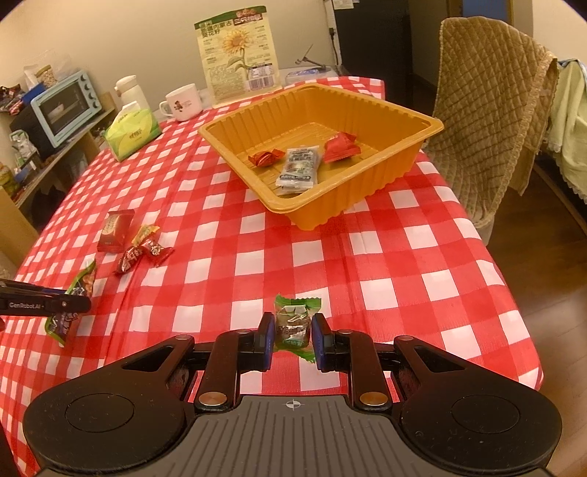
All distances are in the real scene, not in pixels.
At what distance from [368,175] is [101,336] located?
12.78 inches

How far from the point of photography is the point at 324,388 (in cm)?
17.4

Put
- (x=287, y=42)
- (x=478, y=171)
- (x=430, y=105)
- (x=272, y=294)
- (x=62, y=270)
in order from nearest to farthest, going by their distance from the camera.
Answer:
1. (x=272, y=294)
2. (x=62, y=270)
3. (x=478, y=171)
4. (x=287, y=42)
5. (x=430, y=105)

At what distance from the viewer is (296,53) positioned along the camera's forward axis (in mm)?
1058

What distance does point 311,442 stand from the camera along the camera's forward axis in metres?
0.044

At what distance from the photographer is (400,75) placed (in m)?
0.858

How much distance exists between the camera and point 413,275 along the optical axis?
218 millimetres

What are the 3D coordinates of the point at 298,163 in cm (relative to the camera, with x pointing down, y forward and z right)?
(-10.7, 31.5, 0.6)

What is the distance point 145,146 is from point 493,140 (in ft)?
2.985

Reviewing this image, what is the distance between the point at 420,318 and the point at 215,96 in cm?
69.1

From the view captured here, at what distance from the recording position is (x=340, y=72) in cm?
67.9

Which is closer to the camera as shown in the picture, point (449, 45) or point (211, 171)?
point (211, 171)

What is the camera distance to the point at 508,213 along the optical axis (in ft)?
3.759

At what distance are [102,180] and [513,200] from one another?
73.08 inches

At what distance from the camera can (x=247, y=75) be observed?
1.918 ft

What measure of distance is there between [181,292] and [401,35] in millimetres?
1117

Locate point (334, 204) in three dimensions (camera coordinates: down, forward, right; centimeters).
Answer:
(-4.6, 25.6, 4.0)

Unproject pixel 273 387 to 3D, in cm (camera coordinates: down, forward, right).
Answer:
(9.6, 18.1, -1.4)

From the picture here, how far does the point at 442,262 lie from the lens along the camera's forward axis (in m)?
0.220

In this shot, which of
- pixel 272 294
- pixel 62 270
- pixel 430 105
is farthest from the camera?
pixel 430 105

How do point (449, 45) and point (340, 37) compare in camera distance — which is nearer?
point (449, 45)

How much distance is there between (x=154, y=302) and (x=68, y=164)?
4.741 ft
